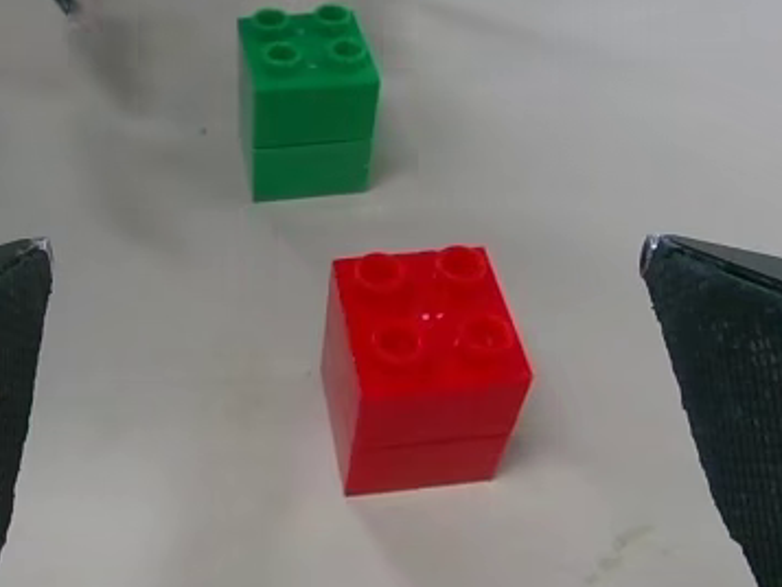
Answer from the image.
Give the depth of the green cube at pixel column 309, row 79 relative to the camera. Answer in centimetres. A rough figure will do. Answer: 20 centimetres
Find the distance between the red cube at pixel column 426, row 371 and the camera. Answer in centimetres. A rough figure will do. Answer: 14 centimetres
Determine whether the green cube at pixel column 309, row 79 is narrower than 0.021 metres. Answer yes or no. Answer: no
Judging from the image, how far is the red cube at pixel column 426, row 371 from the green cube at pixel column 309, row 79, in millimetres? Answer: 80 millimetres
